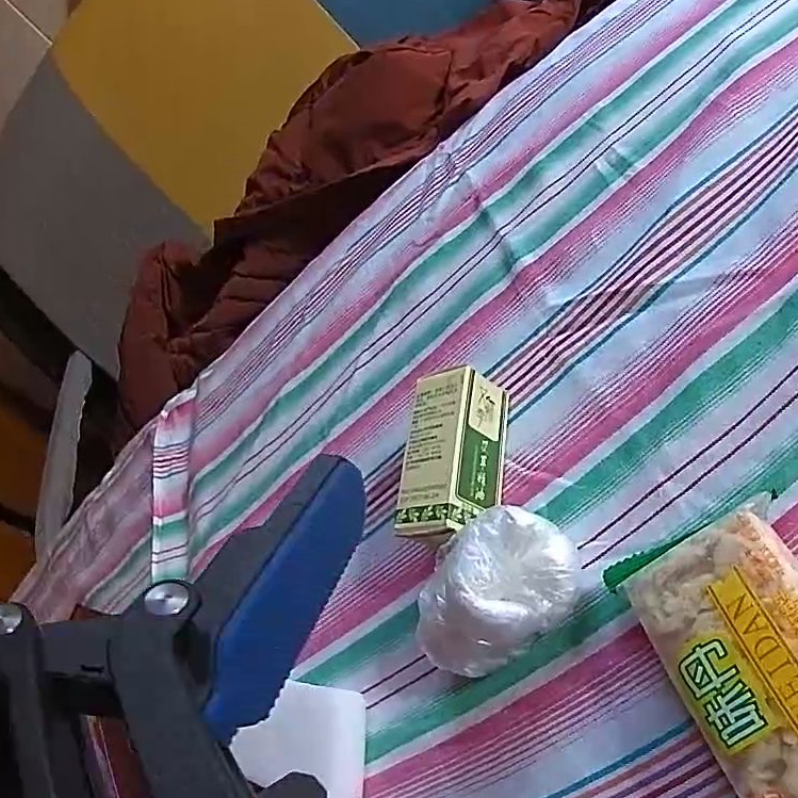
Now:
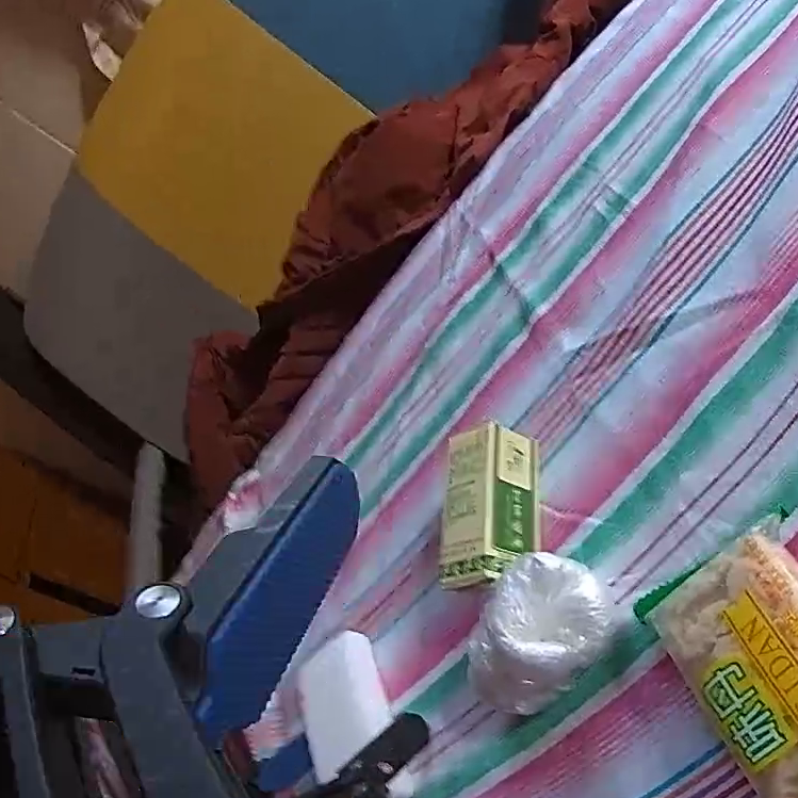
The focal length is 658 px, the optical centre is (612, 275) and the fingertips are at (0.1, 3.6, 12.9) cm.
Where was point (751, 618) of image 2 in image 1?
[738, 595]
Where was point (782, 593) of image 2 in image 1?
[773, 573]
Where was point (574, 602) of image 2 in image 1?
[542, 562]
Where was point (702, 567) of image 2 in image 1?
[685, 539]
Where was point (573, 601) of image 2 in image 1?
[541, 562]
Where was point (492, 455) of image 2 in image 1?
[465, 401]
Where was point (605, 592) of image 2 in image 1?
[574, 556]
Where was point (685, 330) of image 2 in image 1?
[681, 300]
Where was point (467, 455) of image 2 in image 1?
[435, 398]
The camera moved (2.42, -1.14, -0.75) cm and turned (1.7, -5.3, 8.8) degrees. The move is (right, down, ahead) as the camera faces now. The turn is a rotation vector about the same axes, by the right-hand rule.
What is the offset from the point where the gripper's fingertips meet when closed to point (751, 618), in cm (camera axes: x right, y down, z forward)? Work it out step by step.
Match in image 1: (738, 595)
Lens distortion: noticeable, but triangulation still works here
Corrected for the turn = (738, 595) rotated by (-1.7, 5.3, -8.8) degrees = (856, 599)
Shift in x = 856 − 751 = 105 px
Pixels from centre = 856 − 612 = 244 px
Depth = (focal length × move right − pixels from centre × move ahead) / shift = (658 × 2.42 − 244 × (-0.75)) / 105 = (1592.36 − (-183)) / 105 = 1775.36 / 105 = 16.9 cm
Right of the camera ≈ 4.0 cm
Down from the camera ≈ 10.0 cm
Offset = (right, down, depth) − fingertips = (4.0, 10.0, 16.9) − (0.1, 3.6, 12.9) = (3.9, 6.4, 4.0) cm
If I closed now, would that point be between the fingertips? no
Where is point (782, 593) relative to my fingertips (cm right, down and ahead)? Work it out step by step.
Match in image 1: (773, 573)
Lens distortion: noticeable, but triangulation still works here
Corrected for the turn = (773, 573) rotated by (-1.7, 5.3, -8.8) degrees = (890, 572)
Shift in x = 890 − 782 = 108 px
Pixels from centre = 890 − 612 = 278 px
Depth = (focal length × move right − pixels from centre × move ahead) / shift = (658 × 2.42 − 278 × (-0.75)) / 108 = (1592.36 − (-208.5)) / 108 = 1800.86 / 108 = 16.7 cm
Right of the camera ≈ 4.9 cm
Down from the camera ≈ 9.1 cm
Offset = (right, down, depth) − fingertips = (4.9, 9.1, 16.7) − (0.1, 3.6, 12.9) = (4.8, 5.5, 3.8) cm
If I closed now, would that point be between the fingertips? no
